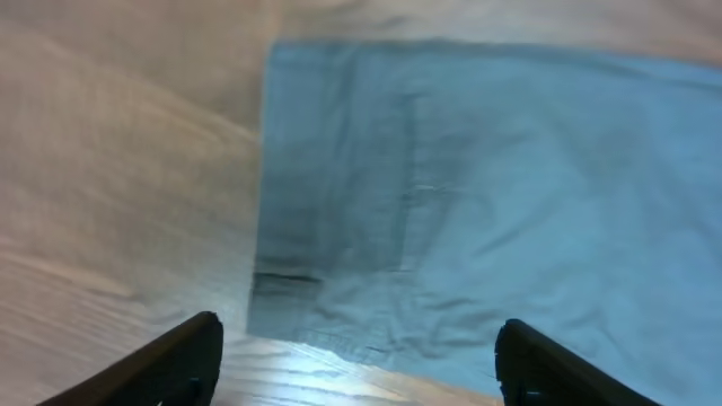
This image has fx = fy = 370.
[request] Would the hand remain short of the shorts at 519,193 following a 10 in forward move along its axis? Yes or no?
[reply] No.
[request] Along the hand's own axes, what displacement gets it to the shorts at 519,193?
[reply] Right: 12.4 cm / down: 4.7 cm / forward: 19.2 cm.
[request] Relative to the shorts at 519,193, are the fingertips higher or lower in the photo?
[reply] Lower.
